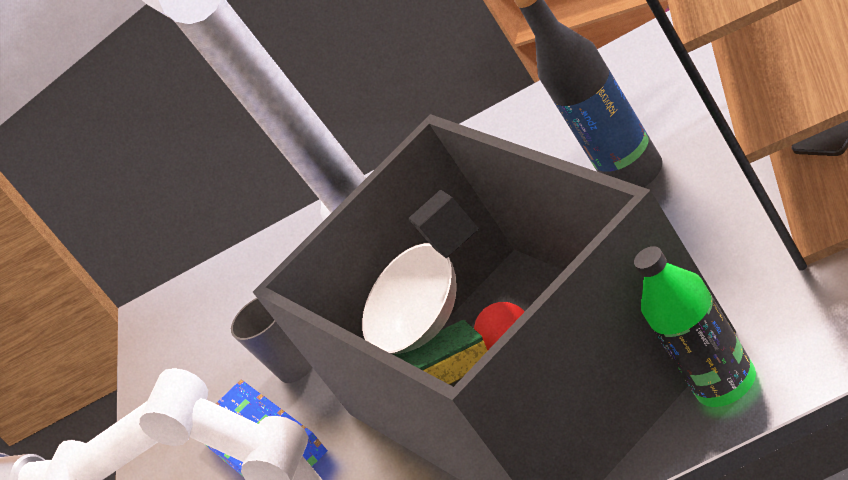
Along the viewing direction, how far away is the sponge seen at [448, 353]? -> ~221 cm.
Along the viewing direction, how far away is the bottle seen at [693, 331]? -> ~200 cm.
Along the viewing direction, how far away is the surface at [386, 259]? -> ~233 cm.
